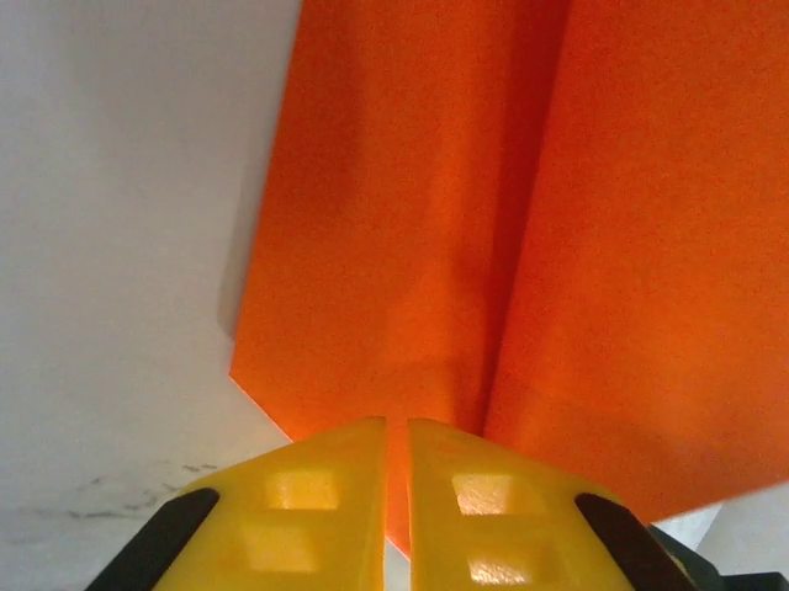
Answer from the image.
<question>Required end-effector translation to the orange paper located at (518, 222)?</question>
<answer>right 2.4 cm, up 3.7 cm, forward 2.5 cm</answer>
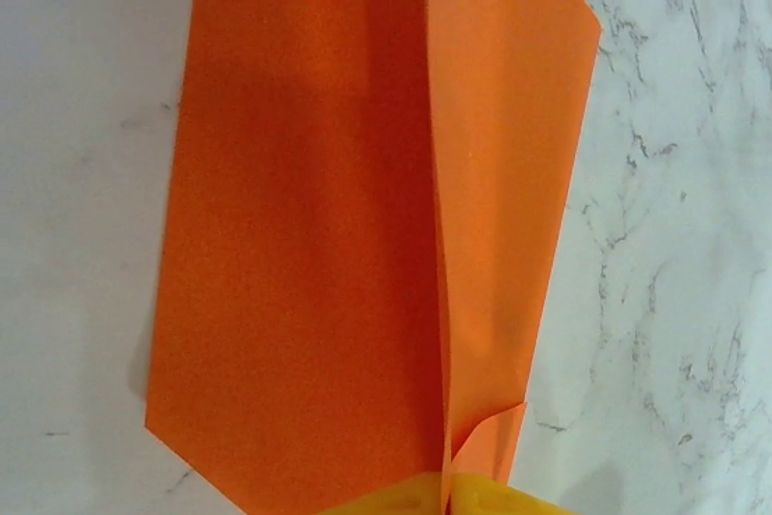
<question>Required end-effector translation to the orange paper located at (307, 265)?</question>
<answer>left 2.7 cm, up 3.3 cm, forward 2.6 cm</answer>
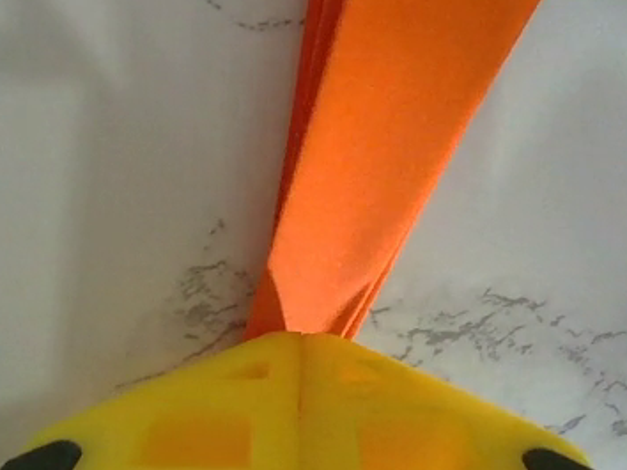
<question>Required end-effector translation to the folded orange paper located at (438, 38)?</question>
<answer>right 1.9 cm, up 3.9 cm, forward 2.5 cm</answer>
